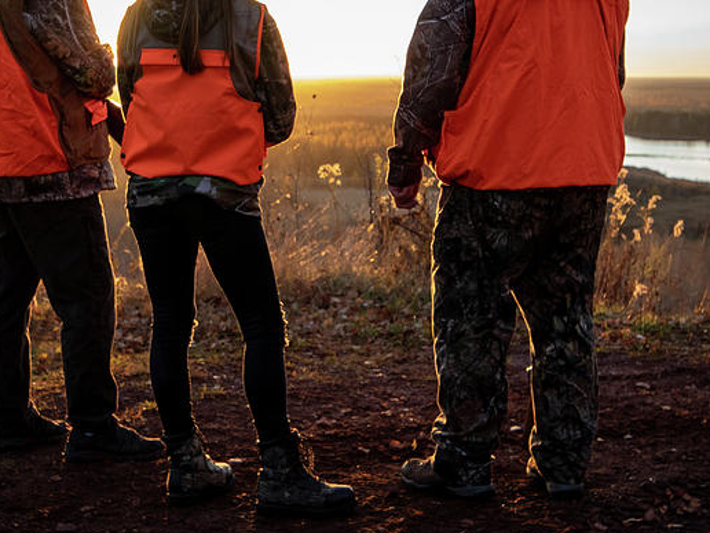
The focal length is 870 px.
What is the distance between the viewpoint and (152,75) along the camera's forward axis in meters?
3.04

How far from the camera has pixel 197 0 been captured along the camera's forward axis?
2981 mm

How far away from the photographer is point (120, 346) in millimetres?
6772

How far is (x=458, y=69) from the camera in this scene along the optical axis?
10.2 feet

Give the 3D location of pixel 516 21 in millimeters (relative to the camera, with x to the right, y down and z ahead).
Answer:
(562, -853, 3034)

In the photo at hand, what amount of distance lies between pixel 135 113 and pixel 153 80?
14cm

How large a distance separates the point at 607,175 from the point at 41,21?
7.61 feet

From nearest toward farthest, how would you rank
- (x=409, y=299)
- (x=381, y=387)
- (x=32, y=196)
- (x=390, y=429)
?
(x=32, y=196) → (x=390, y=429) → (x=381, y=387) → (x=409, y=299)

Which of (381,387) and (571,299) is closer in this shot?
(571,299)

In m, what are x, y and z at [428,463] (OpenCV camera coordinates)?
(0.30, 0.80, 3.61)

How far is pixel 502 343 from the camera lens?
3.41 meters

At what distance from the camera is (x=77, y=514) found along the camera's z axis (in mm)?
3387

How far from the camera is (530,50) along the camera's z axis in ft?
9.98

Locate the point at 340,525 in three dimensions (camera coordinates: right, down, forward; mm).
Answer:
(-55, 951, 3270)

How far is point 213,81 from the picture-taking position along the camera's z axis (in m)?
3.01

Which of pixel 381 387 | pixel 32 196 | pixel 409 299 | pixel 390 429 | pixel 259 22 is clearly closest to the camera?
pixel 259 22

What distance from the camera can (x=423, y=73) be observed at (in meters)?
3.15

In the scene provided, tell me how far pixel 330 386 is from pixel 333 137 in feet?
43.8

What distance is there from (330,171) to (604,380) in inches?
155

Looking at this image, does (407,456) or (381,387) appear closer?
(407,456)

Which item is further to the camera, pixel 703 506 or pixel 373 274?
pixel 373 274

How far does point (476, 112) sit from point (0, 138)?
1.95m

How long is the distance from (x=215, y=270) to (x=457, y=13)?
1.27 m
